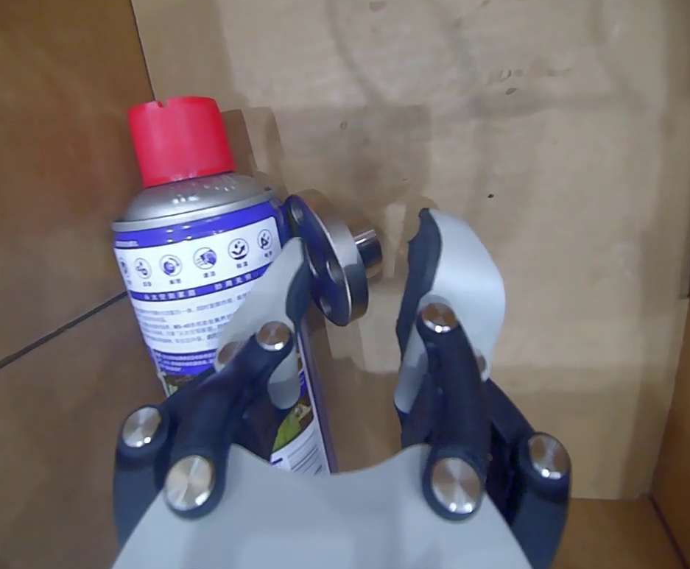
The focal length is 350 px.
[INFO] shallower of the spot at (126, 567) and the spot at (242, 62): spot at (126, 567)
[INFO] distance between the spot at (242, 62) and the spot at (126, 567) (centimetres): 15.9
[INFO] the spot at (562, 300)/the spot at (178, 260) closer to camera: spot at (178, 260)
[INFO] the spot at (20, 333) depth from viewpoint (centimetres): 10.3
[INFO] closer to camera (the spot at (523, 507) vs the spot at (520, 242)): spot at (523, 507)
